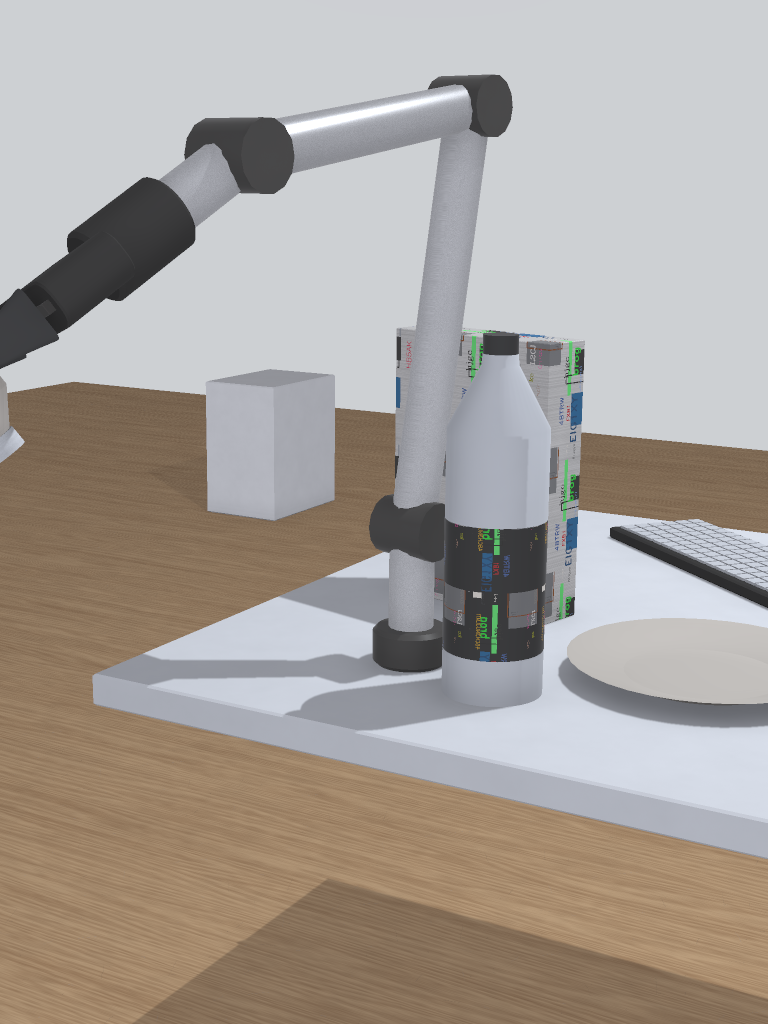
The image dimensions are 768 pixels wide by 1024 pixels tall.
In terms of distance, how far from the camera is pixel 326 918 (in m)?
2.265

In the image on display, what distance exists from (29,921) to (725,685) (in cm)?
130.2

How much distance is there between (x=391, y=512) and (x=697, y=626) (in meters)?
0.334

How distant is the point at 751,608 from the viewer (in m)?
1.594

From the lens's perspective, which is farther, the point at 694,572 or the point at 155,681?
the point at 694,572

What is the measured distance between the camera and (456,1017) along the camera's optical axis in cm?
200.5

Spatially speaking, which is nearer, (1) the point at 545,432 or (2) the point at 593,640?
(1) the point at 545,432

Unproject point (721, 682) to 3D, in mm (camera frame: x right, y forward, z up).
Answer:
(298, 1351, -151)

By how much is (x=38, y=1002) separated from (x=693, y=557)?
3.448ft

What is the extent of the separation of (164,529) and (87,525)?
0.811 feet

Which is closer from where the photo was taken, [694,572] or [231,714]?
[231,714]

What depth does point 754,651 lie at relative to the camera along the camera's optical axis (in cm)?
142.8

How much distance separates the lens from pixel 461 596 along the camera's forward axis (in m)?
1.285

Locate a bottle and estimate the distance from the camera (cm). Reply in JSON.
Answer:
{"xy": [496, 535], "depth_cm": 126.2}

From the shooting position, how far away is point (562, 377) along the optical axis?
1.484 m

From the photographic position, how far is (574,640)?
1.417 metres

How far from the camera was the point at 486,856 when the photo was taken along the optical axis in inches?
97.43

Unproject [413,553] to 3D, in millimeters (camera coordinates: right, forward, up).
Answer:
(26, 1361, -37)
